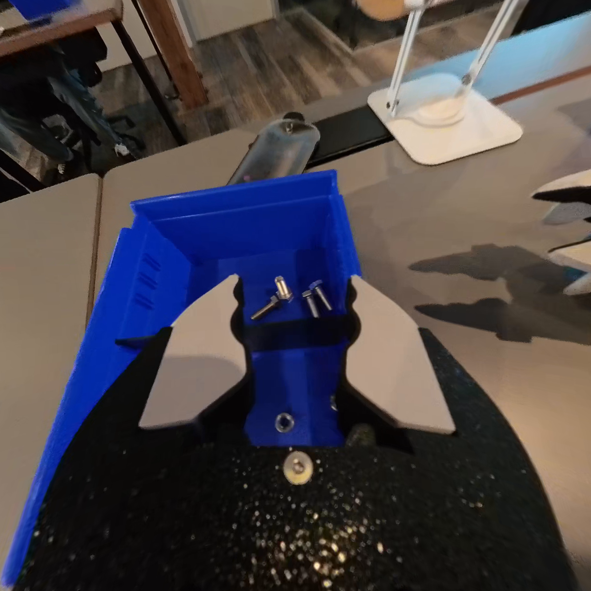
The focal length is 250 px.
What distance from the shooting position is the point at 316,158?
0.407m

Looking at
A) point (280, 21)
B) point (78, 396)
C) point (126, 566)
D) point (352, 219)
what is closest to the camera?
point (126, 566)

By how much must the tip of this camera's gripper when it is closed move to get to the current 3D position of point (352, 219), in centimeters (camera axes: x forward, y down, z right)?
(19.8, -9.6, 7.8)

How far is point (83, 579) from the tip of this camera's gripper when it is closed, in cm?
12.3

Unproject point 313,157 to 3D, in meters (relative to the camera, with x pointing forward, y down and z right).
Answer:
(0.409, -0.228, 0.029)

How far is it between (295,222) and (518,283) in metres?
0.253

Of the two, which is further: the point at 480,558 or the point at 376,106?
the point at 376,106

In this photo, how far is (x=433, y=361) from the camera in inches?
3.08

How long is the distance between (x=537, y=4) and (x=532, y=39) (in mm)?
944

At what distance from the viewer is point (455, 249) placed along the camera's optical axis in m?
0.299

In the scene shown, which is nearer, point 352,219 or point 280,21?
point 352,219

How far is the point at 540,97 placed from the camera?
1.329 ft

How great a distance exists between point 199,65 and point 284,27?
3.324ft

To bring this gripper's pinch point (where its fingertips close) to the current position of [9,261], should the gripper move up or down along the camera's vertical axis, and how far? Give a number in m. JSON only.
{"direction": "up", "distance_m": 0.043}

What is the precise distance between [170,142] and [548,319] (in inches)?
92.36

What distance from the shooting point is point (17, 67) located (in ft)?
3.421

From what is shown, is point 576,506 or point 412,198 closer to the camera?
point 576,506

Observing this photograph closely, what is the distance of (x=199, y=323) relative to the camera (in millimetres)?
92

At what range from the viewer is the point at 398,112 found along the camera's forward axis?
42.4 cm

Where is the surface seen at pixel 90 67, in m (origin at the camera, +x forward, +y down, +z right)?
(1.533, -1.407, -1.266)

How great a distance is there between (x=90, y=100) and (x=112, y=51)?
76.88 inches

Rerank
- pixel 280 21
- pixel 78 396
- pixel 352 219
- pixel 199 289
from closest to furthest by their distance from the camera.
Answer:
1. pixel 78 396
2. pixel 199 289
3. pixel 352 219
4. pixel 280 21

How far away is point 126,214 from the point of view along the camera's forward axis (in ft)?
1.329

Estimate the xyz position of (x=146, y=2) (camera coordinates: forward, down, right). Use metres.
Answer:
(1.520, -1.795, -0.916)

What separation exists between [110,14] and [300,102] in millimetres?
1264

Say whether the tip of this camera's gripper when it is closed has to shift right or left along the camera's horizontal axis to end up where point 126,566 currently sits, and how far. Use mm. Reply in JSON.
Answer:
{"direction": "left", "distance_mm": 26}

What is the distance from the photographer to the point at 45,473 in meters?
0.151
